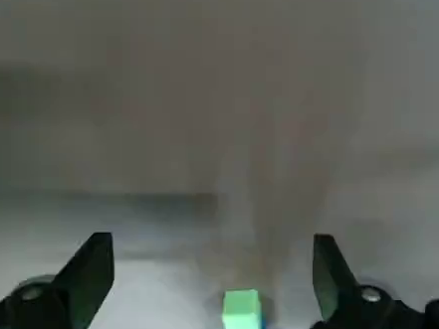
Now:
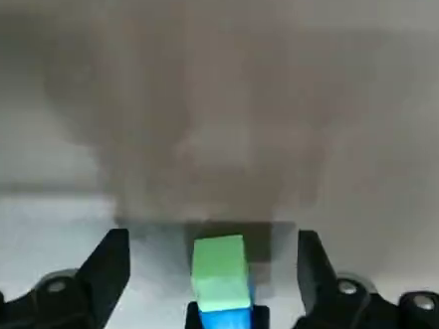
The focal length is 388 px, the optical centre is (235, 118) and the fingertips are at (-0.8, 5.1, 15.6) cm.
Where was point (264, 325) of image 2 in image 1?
out of view
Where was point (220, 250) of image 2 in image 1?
[241, 296]
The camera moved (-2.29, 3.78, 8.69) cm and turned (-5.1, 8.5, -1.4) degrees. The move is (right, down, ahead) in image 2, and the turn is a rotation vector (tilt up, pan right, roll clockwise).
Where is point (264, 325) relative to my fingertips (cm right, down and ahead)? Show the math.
In image 1: out of view, so can't triangulate
Estimated depth ≈ 13.8 cm
Right of the camera = (x - centre x) * depth / focal length = (264 - 235) * 13.8 / 388 = 1.0 cm
Down from the camera = (y - centre y) * depth / focal length = (325 - 118) * 13.8 / 388 = 7.4 cm
Offset = (right, down, depth) - fingertips = (1.0, 7.4, 13.8) - (-0.8, 5.1, 15.6) = (1.8, 2.3, -1.8) cm
Would closing now pinch that exact spot? no
